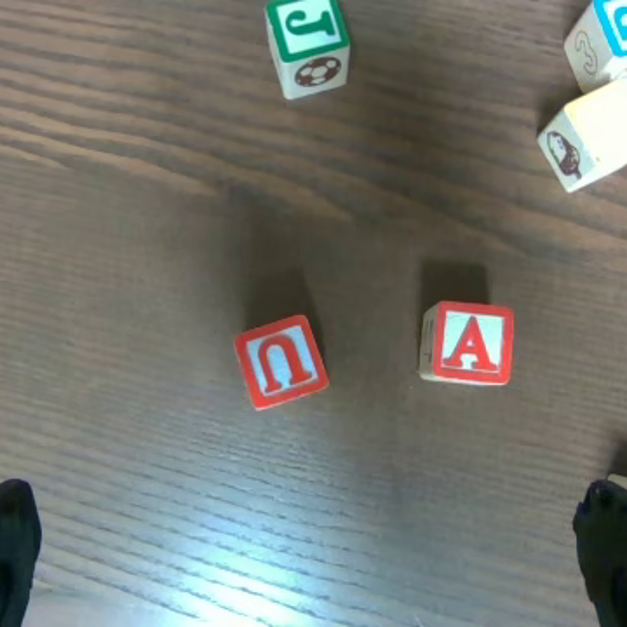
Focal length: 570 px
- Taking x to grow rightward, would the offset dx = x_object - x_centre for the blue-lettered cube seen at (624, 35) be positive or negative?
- positive
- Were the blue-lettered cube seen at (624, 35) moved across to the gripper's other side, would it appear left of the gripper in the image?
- yes
